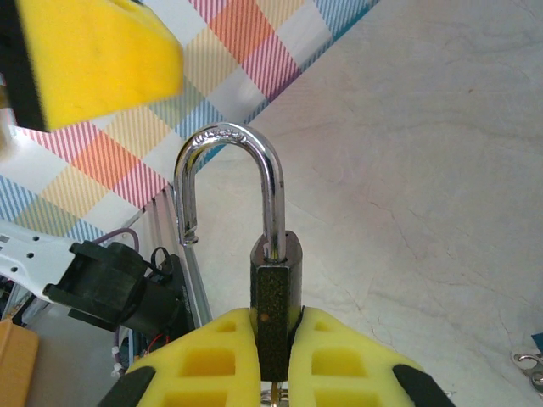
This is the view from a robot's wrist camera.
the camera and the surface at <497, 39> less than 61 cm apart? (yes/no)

Yes.

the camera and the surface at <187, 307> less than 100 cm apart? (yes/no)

Yes.

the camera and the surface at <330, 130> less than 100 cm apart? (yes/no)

Yes.

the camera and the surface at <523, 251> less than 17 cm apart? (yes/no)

No.

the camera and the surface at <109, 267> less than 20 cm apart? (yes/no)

No.

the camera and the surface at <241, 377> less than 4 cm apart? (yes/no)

No.

